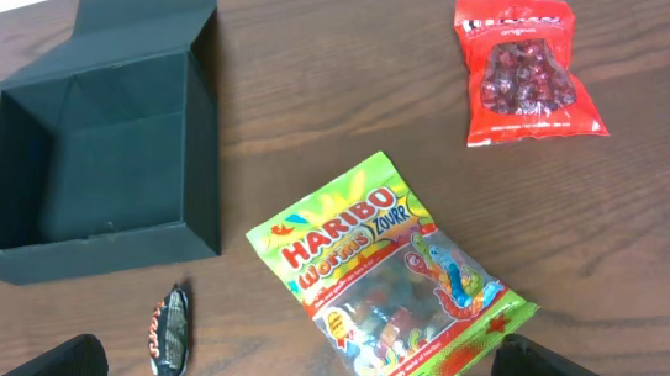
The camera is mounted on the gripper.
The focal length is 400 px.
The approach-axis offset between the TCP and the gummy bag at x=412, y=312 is 17 centimeters.
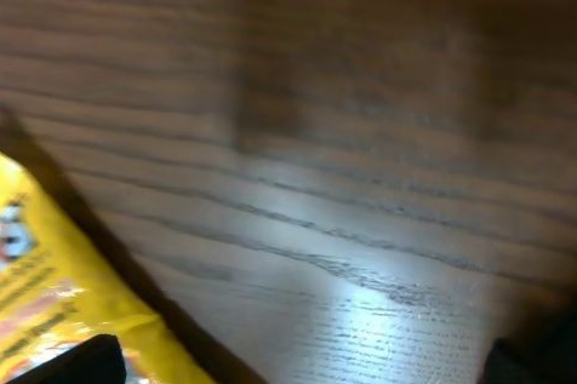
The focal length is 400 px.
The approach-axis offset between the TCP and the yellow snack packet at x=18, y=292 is 5 centimeters.
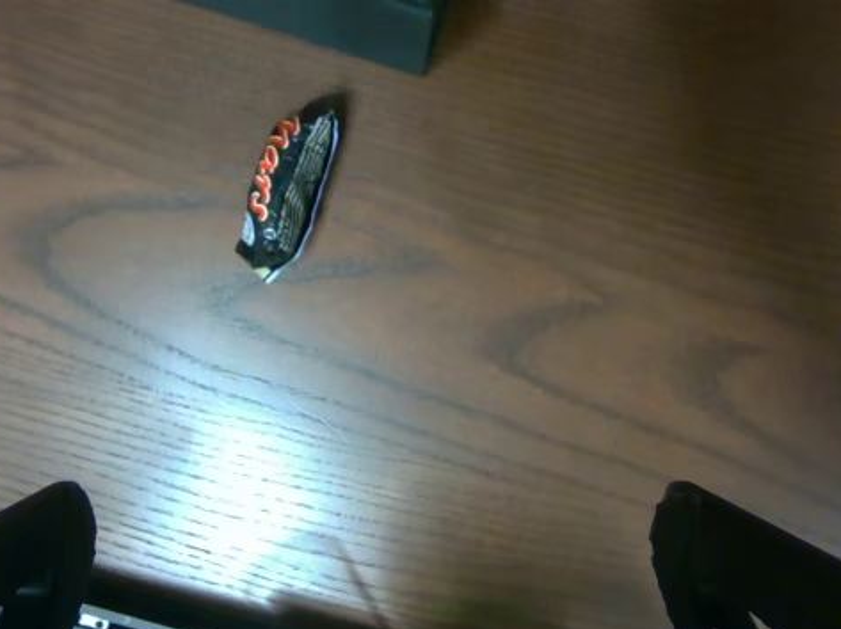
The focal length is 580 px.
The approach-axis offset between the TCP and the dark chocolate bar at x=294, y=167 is 18 centimeters.
